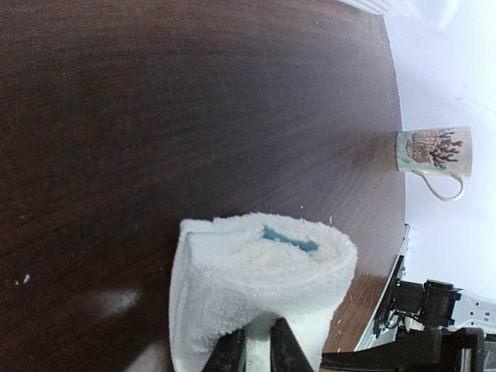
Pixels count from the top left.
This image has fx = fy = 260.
**Question:** If you use the towel seen at (250, 270) as a reference, is the mug on the left or the right in the photo?
**Answer:** right

**Question:** Judging by the image, which way, down or up, should the towel seen at (250, 270) go to reach the mug?
**Answer:** up

**Question:** So to get the towel seen at (250, 270) to the mug, are we moving it closer to the camera or farther from the camera?
**Answer:** farther

